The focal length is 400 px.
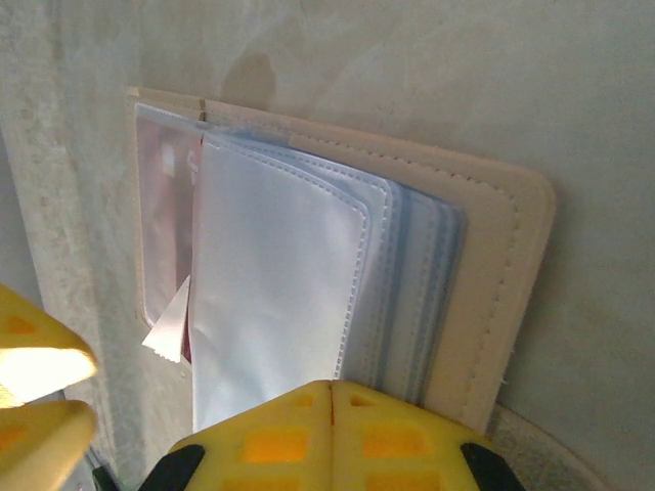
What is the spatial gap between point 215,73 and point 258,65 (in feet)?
0.072

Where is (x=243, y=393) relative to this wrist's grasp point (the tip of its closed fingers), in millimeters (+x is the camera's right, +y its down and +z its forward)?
(-26, 8, 28)

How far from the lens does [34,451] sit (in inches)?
2.96

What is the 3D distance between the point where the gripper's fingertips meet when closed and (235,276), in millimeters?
43

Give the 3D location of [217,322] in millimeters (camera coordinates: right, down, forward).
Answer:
(-34, 22, 124)

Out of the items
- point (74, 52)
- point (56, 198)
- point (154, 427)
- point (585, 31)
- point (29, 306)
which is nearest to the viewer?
point (585, 31)

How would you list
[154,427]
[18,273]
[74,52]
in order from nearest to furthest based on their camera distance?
[74,52], [154,427], [18,273]

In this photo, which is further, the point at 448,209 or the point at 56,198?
the point at 56,198

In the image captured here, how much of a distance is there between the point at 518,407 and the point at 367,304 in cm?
3.2

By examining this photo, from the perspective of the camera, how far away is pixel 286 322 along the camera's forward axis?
0.101 m

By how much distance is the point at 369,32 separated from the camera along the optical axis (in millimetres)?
76

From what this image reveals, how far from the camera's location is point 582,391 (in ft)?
0.200

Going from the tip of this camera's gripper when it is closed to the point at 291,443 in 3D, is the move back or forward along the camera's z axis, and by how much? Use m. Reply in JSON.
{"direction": "back", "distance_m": 0.022}

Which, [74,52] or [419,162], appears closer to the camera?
[419,162]

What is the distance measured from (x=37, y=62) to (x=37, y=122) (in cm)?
5.7

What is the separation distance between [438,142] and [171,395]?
193 millimetres

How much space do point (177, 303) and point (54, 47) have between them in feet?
0.636

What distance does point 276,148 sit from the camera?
0.308ft

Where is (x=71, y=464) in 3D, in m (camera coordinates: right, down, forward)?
(-0.057, 0.048, 0.088)

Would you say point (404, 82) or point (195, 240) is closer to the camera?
point (404, 82)

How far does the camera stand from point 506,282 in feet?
0.211

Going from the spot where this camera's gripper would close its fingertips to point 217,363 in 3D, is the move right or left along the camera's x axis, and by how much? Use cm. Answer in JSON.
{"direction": "left", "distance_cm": 3.6}

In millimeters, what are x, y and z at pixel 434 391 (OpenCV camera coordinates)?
(21, 27, 77)

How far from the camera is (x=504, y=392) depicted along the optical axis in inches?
2.77

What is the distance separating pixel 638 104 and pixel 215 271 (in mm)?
103

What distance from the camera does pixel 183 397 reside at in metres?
0.193

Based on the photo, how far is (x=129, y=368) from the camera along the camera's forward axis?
259 millimetres
